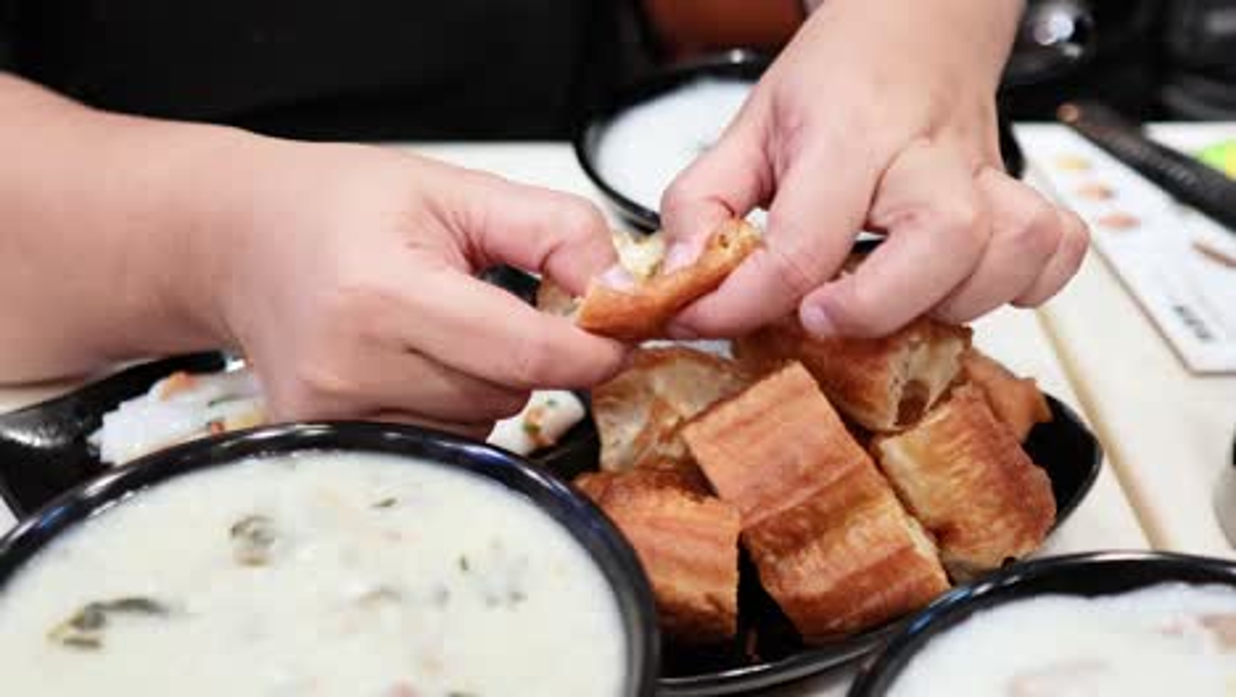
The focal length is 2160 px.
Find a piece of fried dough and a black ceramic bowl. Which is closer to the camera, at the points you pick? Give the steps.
Piece of fried dough: at (814, 508), depth ~ 49.1 cm
Black ceramic bowl: at (669, 83), depth ~ 75.8 cm
Compare the depths: 49.1 < 75.8
Closer: piece of fried dough
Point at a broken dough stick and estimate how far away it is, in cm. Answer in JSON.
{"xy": [666, 289], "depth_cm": 48.6}
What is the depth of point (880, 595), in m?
0.488
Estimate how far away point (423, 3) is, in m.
0.744
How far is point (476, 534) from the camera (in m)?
0.434
